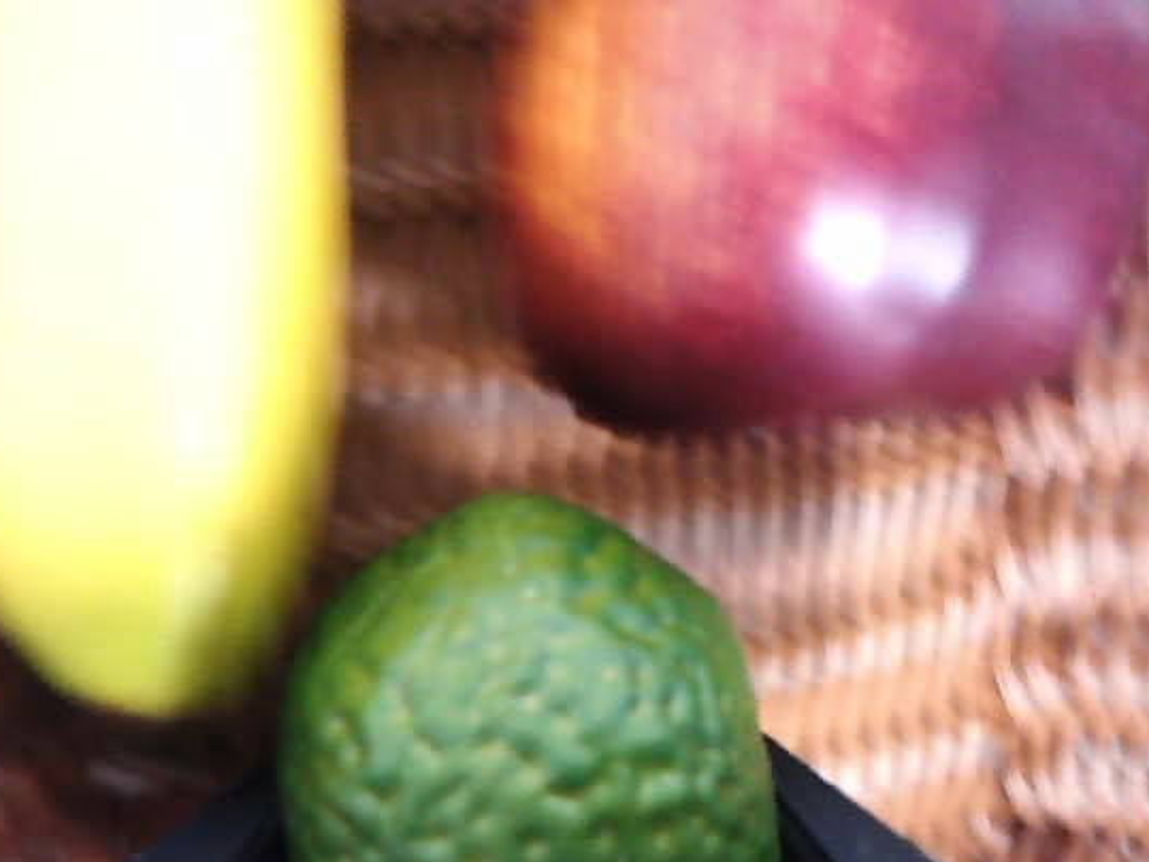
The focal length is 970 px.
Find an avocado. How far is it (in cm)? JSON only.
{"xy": [527, 811], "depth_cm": 7.5}
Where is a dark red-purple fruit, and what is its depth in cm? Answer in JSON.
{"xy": [836, 214], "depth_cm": 8.1}
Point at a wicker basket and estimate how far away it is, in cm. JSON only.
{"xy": [900, 619], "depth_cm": 14.9}
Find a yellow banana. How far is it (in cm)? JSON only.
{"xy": [114, 321], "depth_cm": 8.6}
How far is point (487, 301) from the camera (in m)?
0.130
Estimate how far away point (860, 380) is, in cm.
9.1
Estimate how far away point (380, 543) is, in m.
0.133
